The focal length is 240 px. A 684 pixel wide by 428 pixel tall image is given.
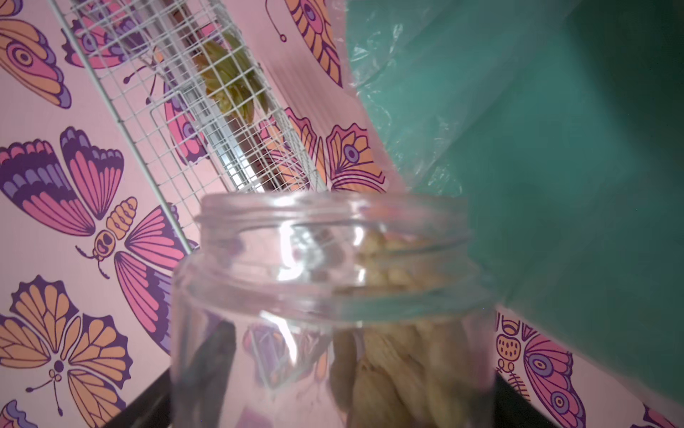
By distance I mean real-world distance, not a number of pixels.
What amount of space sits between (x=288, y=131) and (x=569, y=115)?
29.0 cm

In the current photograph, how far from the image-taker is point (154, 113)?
0.336 metres

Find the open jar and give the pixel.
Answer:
[333, 296]

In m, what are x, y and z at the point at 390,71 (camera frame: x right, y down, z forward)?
(0.045, -0.098, 0.181)

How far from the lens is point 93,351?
346 millimetres

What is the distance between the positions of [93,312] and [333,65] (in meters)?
0.476

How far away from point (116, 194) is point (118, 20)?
0.743 feet

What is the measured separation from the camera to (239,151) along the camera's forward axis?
0.309 metres

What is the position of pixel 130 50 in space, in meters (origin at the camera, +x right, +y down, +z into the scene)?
(-0.271, -0.202, 0.325)

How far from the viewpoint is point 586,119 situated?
0.619 ft

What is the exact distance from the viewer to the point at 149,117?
335 mm

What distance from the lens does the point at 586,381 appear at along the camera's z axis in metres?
0.328

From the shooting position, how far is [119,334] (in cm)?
34.5

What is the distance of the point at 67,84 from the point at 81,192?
0.145m

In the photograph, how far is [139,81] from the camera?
33.6cm

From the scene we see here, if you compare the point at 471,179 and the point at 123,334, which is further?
the point at 123,334

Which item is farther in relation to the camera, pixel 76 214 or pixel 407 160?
pixel 76 214
